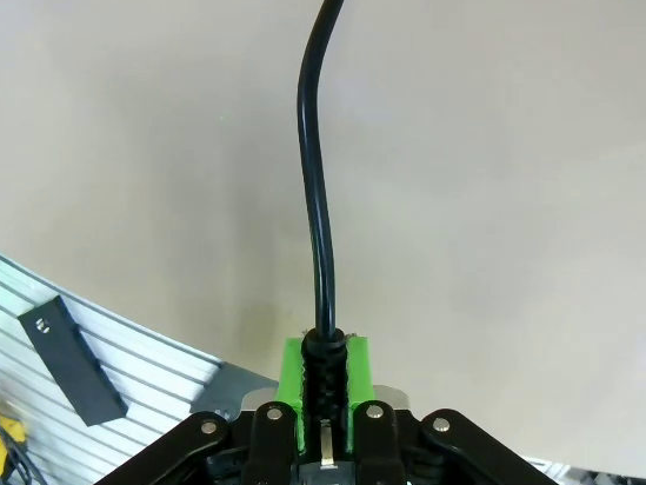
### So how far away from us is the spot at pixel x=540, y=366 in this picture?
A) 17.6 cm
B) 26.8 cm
B

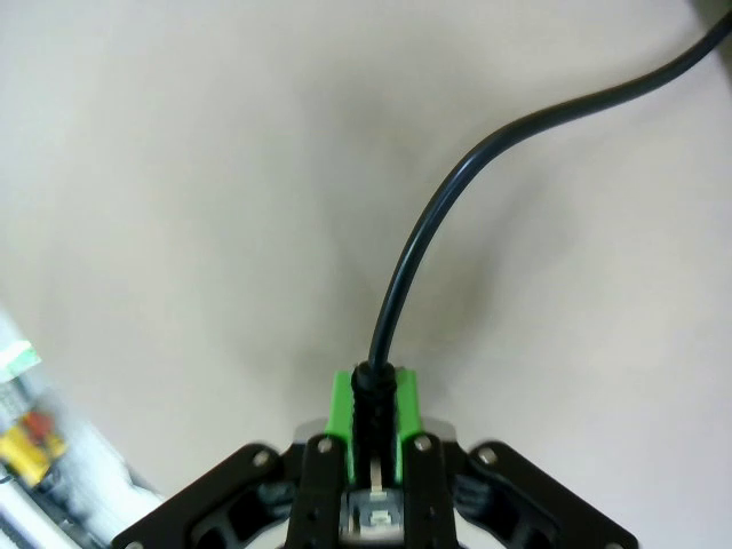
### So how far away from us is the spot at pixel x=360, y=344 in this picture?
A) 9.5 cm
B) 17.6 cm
B

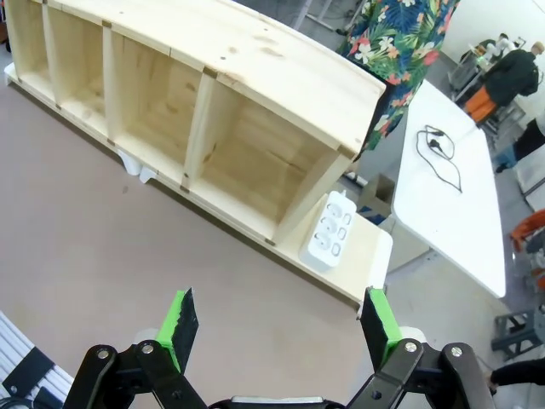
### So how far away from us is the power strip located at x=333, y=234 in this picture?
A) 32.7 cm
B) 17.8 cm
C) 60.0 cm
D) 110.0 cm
C

